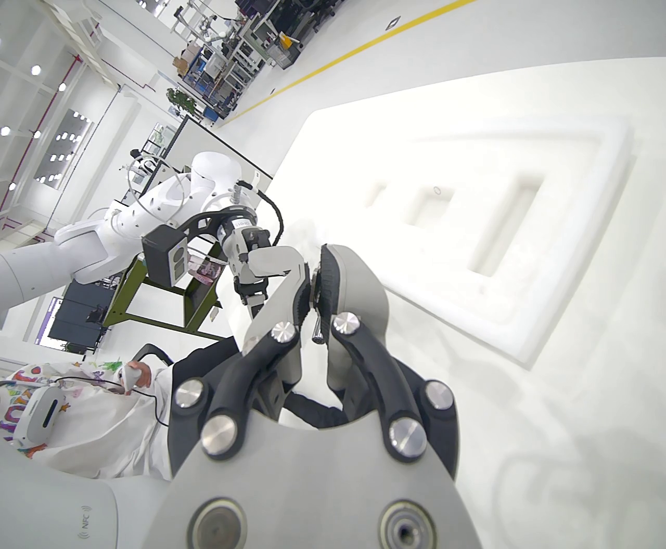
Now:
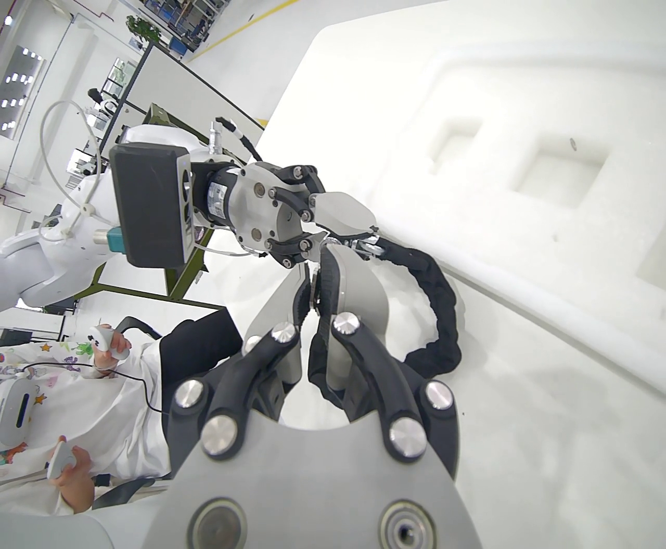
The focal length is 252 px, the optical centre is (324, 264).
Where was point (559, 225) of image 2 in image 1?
[428, 243]
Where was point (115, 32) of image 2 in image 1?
[156, 101]
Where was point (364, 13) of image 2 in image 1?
[364, 87]
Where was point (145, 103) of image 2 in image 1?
[179, 165]
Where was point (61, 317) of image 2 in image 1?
[82, 356]
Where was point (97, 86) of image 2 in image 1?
[138, 147]
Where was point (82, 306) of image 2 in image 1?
[102, 345]
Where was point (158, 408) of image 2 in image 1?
[166, 423]
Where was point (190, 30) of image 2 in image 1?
[221, 101]
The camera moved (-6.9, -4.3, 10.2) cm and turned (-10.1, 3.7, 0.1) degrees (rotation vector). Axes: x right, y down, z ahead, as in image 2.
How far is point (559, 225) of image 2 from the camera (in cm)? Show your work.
In image 1: (428, 243)
Lens distortion: too large to triangulate
Depth ≈ 16.4 cm
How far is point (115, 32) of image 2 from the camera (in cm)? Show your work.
In image 1: (156, 101)
Lens distortion: too large to triangulate
Depth ≈ 411.7 cm
